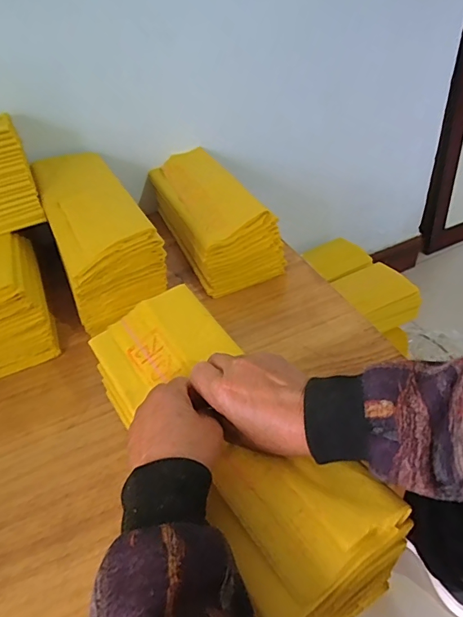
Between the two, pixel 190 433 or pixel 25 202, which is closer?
pixel 190 433

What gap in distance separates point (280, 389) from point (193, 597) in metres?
0.145

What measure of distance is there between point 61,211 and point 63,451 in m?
0.330

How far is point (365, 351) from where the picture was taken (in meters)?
0.542

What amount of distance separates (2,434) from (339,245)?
2.785 feet

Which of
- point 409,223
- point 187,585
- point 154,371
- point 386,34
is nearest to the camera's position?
point 187,585

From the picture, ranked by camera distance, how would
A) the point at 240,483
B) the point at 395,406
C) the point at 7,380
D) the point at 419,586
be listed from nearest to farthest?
the point at 395,406
the point at 240,483
the point at 7,380
the point at 419,586

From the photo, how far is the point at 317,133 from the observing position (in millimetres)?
1137

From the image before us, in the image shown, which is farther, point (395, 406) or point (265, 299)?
point (265, 299)

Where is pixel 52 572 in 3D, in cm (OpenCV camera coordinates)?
(-16.4, 24.3, 39.1)

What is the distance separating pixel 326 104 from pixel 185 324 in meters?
0.901

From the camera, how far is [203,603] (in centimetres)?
22.3

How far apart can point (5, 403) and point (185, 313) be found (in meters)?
0.283

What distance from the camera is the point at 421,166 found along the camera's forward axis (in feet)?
3.733

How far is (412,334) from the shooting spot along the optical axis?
1126mm

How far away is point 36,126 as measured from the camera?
2.356 ft

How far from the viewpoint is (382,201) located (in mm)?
1219

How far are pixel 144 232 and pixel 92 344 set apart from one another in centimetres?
16.7

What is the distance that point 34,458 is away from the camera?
482 millimetres

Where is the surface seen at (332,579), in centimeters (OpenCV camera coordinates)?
(6.3, 17.0, 26.7)

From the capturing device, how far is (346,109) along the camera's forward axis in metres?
1.103

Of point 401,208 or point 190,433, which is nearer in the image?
point 190,433

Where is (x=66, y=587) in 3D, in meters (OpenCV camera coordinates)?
(-0.147, 0.249, 0.379)
